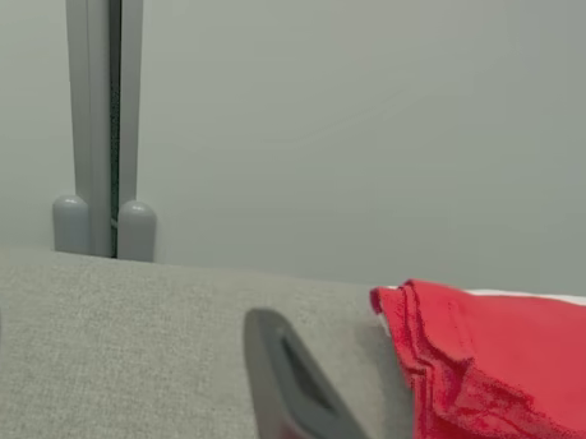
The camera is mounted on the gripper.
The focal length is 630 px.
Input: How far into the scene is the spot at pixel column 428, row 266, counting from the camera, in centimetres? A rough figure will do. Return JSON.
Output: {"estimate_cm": 69}
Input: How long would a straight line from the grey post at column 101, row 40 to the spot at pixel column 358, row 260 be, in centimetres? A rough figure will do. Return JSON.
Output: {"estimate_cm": 34}
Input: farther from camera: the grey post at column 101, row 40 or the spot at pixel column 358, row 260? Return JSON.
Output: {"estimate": "spot at pixel column 358, row 260"}
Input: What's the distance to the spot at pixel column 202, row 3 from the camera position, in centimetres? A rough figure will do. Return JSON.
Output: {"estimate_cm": 54}
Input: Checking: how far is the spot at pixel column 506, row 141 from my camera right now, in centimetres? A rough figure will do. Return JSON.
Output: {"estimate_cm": 62}
